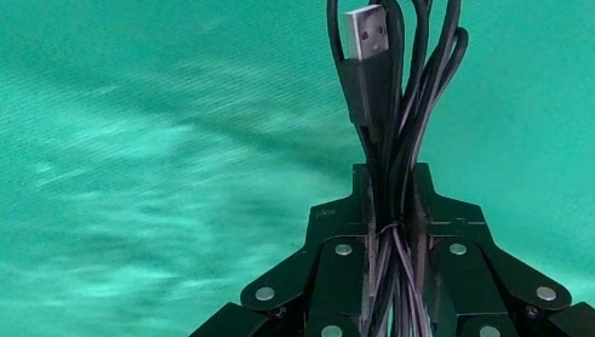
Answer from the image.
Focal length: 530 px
Query: In this picture, how far from the camera is pixel (x=49, y=251)?
Result: approximately 20.2 centimeters
Query: Given pixel (x=274, y=40) and pixel (x=564, y=326), return the one closer to the camera.
Result: pixel (x=564, y=326)
Query: Pixel (x=274, y=40) and pixel (x=187, y=213): distance?
Result: approximately 7.3 centimeters
Query: What's the range from the camera to pixel (x=187, y=213)?
Result: approximately 20.5 centimeters
Query: Report the depth value at pixel (x=156, y=213).
Result: approximately 20.4 centimeters
Query: Measure how far pixel (x=564, y=326) and pixel (x=479, y=144) are from each other.
Result: approximately 13.8 centimeters
Query: What's the z-distance of pixel (x=479, y=144) from the camera?
Result: approximately 21.5 centimeters
